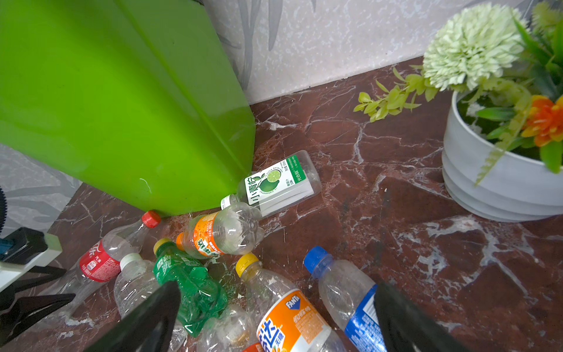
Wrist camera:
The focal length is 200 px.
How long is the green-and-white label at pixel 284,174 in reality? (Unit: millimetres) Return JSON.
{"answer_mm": 92}
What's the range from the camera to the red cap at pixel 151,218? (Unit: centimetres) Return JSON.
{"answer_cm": 37.7}
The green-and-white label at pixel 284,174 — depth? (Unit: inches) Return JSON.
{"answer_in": 12.0}
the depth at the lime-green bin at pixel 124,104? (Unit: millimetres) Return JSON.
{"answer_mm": 201}
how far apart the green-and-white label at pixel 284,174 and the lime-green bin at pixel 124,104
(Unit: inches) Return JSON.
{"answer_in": 8.2}
